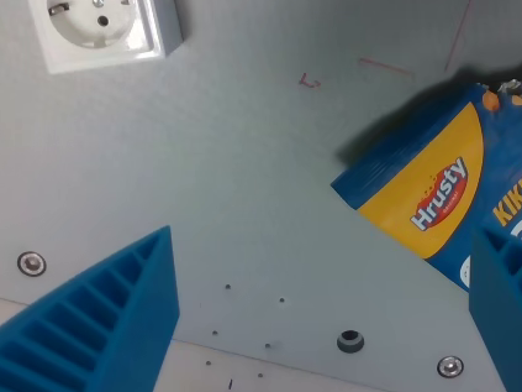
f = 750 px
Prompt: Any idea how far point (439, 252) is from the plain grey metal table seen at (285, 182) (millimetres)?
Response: Estimated: 102 mm.

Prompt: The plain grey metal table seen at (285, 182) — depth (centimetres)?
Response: Roughly 45.9 cm from the viewpoint.

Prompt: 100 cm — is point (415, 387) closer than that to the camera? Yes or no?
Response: Yes.

